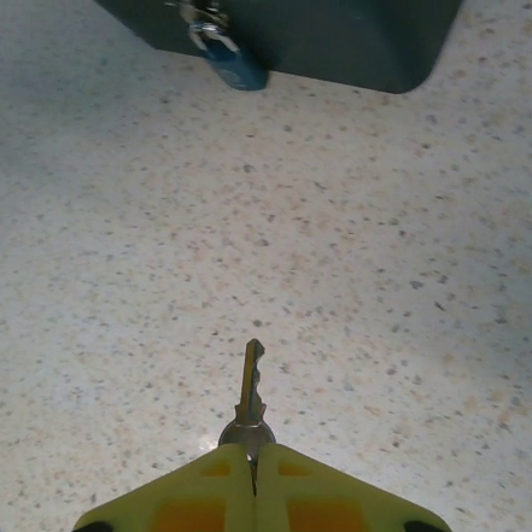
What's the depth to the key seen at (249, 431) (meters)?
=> 0.098 m
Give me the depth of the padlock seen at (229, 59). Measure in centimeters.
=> 20.7 cm
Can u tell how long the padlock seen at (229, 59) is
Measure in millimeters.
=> 42 mm
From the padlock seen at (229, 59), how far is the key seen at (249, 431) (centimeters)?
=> 17.1 cm
